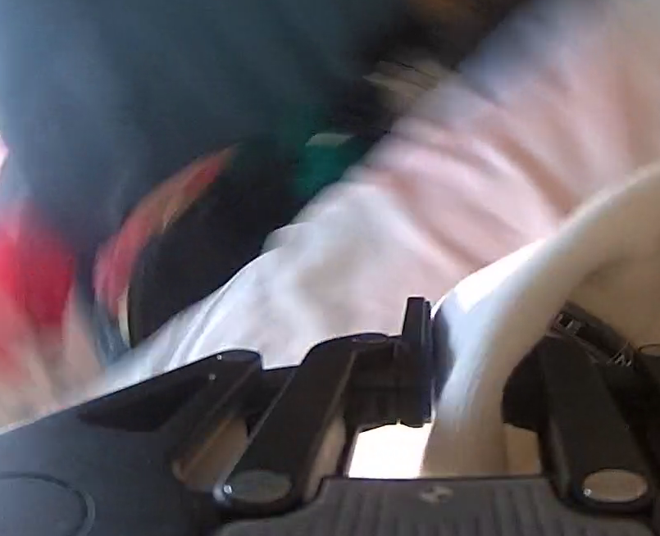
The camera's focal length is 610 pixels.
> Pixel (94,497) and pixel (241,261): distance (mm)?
They're about 965mm apart.
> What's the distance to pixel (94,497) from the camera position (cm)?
The camera is 5.8cm from pixel (94,497).
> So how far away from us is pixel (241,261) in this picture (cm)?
Somewhere near 101.5cm.
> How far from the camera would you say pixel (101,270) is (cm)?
Pixel (101,270) sits about 130.8cm away.
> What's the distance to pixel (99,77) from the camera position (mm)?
Roughly 1380mm from the viewpoint.
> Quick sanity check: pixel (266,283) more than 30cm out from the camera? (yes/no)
Yes.
